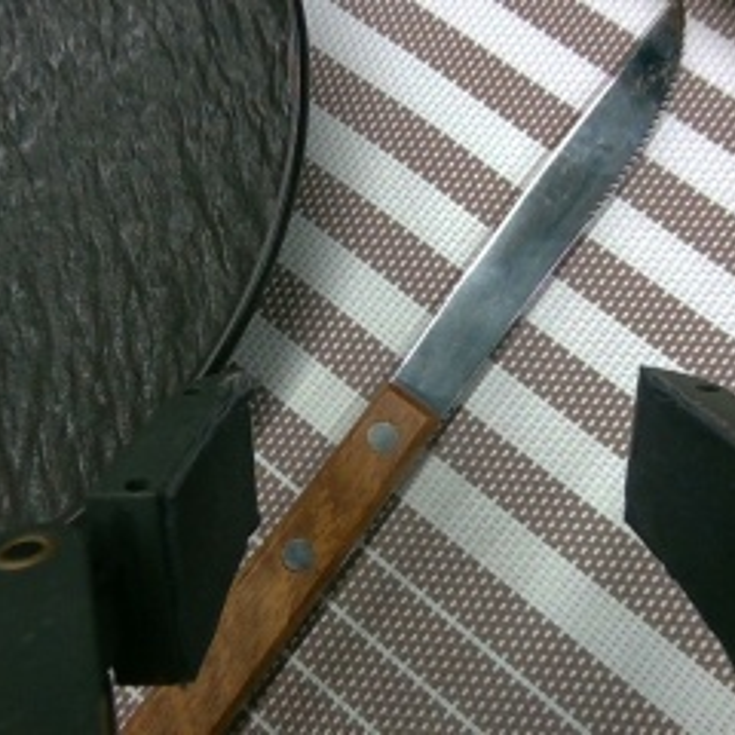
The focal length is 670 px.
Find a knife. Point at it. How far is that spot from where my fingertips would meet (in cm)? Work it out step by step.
Where the fingertips would meet: pixel (452, 405), depth ≈ 11.2 cm
Knife: pixel (289, 571), depth ≈ 12.5 cm
Forward = object depth − fingertip depth = 12.5 − 11.2 = 1.3 cm
Right of the fingertips ≈ -2.9 cm
Down from the fingertips ≈ 3.2 cm
Straight-line distance = √(forward² + right² + down²) = √(1.3² + (-2.9)² + 3.2²) = 4.5 cm
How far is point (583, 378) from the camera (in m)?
0.136
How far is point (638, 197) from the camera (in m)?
0.142
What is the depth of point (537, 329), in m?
0.138
